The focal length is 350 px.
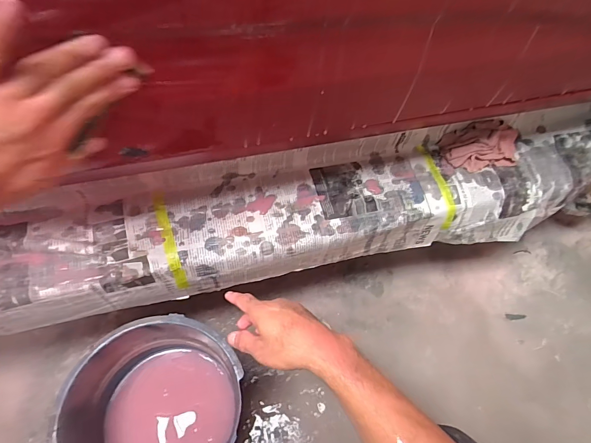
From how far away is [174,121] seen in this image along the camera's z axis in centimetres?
39.0

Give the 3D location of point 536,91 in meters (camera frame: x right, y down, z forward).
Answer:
(0.359, -0.193, 0.524)

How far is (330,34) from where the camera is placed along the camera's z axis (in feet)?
1.14

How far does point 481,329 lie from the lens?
2.636 feet

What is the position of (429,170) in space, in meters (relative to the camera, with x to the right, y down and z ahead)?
(0.250, -0.095, 0.657)

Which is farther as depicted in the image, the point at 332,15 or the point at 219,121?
the point at 219,121

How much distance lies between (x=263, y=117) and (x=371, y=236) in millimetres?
302

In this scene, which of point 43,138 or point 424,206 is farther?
point 424,206

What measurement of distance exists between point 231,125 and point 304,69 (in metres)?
0.11

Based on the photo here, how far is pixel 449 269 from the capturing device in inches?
34.83

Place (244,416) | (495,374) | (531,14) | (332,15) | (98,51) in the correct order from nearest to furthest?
(98,51), (332,15), (531,14), (244,416), (495,374)

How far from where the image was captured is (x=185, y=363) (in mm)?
650

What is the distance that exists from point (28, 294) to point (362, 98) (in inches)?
21.31

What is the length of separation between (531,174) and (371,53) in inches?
17.70

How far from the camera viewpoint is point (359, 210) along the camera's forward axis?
2.021 ft

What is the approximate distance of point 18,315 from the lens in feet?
1.75

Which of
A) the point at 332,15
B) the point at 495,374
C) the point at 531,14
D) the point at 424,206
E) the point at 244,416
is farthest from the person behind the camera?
the point at 495,374

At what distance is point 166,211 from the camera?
58.1 centimetres

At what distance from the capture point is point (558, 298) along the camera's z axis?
0.80m

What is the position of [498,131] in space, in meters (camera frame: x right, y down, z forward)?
(0.370, -0.164, 0.643)

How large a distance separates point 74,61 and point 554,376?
95.8cm

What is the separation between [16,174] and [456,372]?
2.665 feet

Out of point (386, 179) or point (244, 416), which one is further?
point (244, 416)
